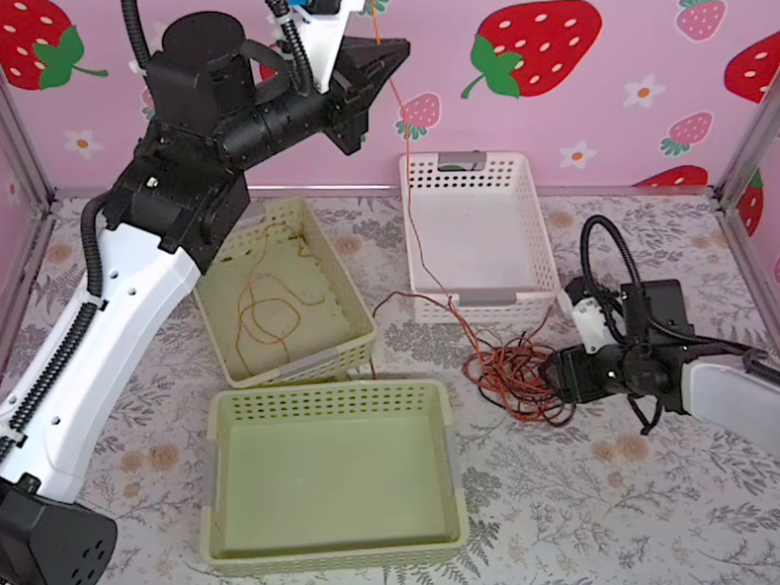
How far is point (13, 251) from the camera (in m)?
1.201
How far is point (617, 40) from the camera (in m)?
1.063
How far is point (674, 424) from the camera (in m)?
0.962
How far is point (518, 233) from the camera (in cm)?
119.5
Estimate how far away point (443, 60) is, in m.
1.083
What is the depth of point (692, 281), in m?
1.123
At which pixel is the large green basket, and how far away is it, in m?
(302, 475), 0.917 m
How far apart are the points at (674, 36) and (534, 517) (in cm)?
70.8
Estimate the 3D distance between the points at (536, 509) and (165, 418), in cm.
49.5
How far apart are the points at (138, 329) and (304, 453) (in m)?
0.500
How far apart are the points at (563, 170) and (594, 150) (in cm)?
6.0
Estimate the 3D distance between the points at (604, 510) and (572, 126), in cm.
59.7
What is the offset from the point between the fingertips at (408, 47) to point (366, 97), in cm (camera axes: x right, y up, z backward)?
-3.8, -5.8, 6.6
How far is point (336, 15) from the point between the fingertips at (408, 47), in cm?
11.2
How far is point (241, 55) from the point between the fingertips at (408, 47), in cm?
18.4
